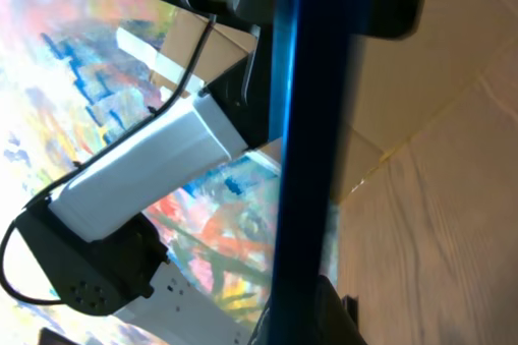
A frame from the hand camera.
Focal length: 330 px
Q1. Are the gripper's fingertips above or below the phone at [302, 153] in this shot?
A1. below

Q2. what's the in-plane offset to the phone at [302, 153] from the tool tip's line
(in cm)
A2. 0.2 right / 5.4 up

